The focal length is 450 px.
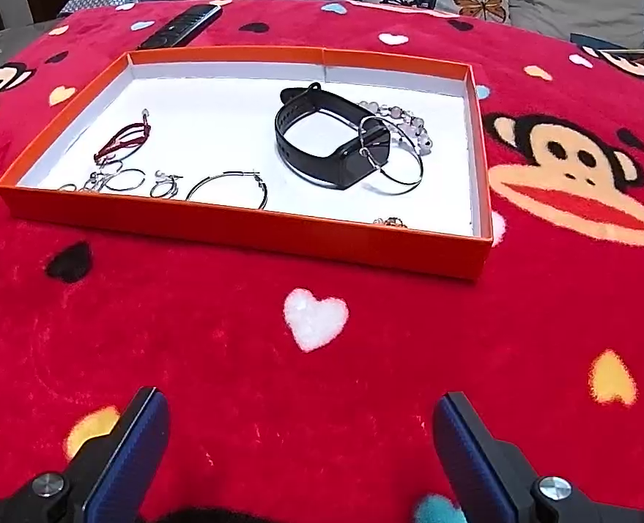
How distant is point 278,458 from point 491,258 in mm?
148

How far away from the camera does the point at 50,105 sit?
0.35 metres

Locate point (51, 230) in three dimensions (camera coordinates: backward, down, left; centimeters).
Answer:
(-24.7, -2.1, 16.9)

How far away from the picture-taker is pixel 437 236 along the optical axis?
7.66 inches

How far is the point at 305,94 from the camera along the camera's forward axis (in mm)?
298

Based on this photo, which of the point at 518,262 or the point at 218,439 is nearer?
the point at 218,439

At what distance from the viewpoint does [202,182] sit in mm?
266

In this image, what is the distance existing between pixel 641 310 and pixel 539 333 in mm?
75

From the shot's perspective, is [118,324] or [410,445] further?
[118,324]

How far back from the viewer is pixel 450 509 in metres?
0.15

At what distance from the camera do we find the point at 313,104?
0.31 meters

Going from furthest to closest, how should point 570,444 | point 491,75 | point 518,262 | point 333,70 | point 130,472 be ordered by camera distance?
point 491,75, point 333,70, point 518,262, point 570,444, point 130,472

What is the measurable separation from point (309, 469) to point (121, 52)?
44.7cm

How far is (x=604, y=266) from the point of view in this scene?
0.23 metres

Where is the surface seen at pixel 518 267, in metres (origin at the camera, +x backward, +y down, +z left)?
(-0.225, 0.003, -0.105)

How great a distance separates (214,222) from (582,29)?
1.72 m

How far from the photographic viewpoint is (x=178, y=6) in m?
0.51
